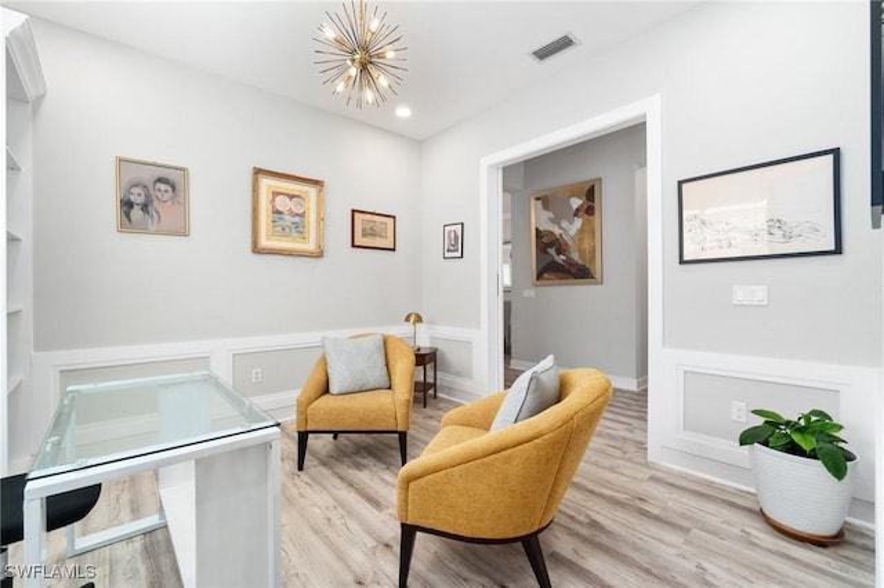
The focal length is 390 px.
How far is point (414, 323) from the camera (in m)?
4.074
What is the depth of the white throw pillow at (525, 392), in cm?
158.7
